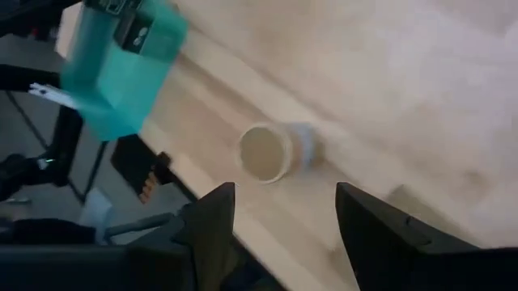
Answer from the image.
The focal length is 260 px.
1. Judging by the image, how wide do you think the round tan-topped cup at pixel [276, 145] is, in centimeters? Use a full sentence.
The breadth of the round tan-topped cup at pixel [276, 145] is about 5.0 centimeters.
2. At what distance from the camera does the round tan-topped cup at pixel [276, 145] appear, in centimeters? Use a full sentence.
The estimated depth of the round tan-topped cup at pixel [276, 145] from the camera is 23.5 centimeters.
